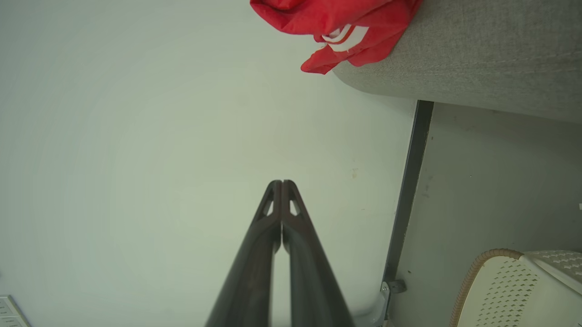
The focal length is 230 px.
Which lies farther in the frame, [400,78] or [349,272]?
[349,272]

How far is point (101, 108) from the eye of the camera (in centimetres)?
49.6

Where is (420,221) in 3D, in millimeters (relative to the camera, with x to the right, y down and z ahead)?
(404, 180, 679)

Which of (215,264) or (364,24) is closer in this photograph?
(364,24)

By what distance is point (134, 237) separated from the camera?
0.627m

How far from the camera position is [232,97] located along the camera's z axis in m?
0.536

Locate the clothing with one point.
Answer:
(337, 26)

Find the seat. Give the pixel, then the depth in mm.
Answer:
(478, 59), 153 mm

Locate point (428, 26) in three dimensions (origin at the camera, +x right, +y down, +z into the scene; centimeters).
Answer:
(10.8, -10.7, 17.9)

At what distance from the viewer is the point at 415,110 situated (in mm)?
601

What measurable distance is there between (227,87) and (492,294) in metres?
0.666

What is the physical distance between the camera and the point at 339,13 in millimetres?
157

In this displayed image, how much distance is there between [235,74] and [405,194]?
591 mm

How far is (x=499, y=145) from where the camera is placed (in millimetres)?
443

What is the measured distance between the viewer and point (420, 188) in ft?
2.213

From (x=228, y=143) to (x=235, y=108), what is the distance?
0.089 meters

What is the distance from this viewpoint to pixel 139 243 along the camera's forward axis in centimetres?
63.3

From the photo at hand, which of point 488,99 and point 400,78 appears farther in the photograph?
point 400,78

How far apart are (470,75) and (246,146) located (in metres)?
0.484
